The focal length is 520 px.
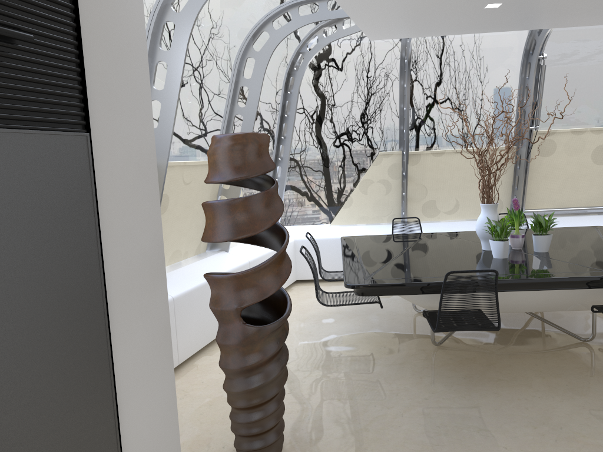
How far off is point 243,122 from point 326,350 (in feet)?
8.24

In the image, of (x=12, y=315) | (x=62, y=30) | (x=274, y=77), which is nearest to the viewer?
(x=12, y=315)

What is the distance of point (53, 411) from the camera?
67.3 inches

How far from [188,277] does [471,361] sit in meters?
2.53

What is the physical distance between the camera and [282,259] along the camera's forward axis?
2822 mm

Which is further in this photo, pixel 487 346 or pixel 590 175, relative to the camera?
pixel 590 175

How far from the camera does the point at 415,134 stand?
7.08 m

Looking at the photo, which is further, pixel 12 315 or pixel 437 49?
pixel 437 49

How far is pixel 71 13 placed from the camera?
1.82 metres

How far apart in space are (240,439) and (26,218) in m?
1.87

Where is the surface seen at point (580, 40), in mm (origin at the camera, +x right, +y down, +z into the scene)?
(3440, -2287, 6428)

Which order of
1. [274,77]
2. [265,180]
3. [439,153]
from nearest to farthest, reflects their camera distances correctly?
[265,180], [274,77], [439,153]

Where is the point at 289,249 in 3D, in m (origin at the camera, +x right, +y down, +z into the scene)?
(-0.16, 0.32, 6.93)

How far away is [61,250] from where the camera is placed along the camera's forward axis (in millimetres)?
1751

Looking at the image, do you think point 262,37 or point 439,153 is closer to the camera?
point 262,37

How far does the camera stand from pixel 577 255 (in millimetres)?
4433

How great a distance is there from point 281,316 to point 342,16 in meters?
3.29

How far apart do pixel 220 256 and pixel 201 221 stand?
0.42m

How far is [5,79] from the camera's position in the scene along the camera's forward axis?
61.8 inches

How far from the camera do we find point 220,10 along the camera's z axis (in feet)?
15.0

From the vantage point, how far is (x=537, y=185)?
722cm

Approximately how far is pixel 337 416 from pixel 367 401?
0.30m

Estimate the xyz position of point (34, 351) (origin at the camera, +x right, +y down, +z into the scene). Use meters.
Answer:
(-0.84, 0.39, 1.64)
